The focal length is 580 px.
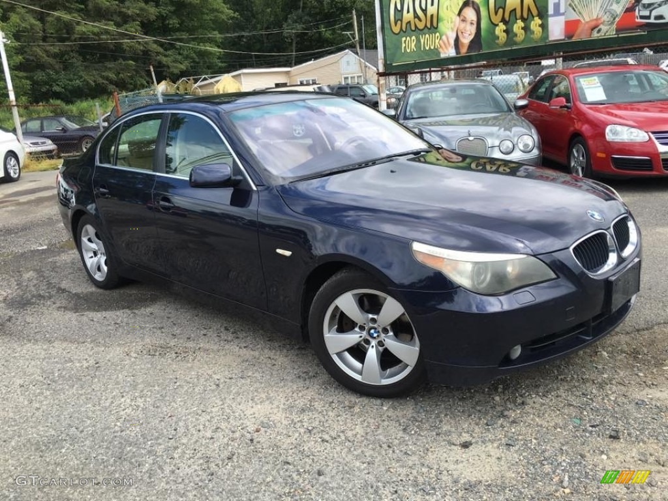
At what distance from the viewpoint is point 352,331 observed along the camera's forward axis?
9.77ft

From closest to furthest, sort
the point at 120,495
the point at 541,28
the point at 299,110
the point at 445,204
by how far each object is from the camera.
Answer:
1. the point at 120,495
2. the point at 445,204
3. the point at 299,110
4. the point at 541,28

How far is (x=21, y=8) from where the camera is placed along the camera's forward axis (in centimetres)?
3956

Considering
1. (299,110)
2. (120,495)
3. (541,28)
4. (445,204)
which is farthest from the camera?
(541,28)

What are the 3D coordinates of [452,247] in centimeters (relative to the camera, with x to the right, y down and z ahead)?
(53, -1, 259)

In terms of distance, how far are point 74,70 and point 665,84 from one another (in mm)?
43500

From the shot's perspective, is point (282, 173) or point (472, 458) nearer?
point (472, 458)

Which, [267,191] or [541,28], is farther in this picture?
[541,28]

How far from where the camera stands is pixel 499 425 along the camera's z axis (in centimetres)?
271

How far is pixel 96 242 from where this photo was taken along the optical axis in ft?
16.4

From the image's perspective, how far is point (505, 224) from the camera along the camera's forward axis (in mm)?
2693

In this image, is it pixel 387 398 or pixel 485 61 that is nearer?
pixel 387 398

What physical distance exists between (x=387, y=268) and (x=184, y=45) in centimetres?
5306

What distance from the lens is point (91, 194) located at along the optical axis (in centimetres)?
475

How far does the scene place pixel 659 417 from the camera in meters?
2.65

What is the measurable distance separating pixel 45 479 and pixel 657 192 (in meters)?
6.77

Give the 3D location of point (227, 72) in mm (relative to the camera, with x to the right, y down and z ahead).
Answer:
(-11153, -18703, 60719)

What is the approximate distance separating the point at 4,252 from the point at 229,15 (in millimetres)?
54121

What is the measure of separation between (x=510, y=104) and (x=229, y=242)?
5.69 metres

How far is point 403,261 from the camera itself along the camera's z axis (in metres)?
2.65

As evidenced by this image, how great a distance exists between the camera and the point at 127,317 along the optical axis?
4426 mm

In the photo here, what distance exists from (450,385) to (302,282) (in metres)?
0.94

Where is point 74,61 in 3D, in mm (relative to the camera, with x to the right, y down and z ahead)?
(-19173, -13929, 42562)
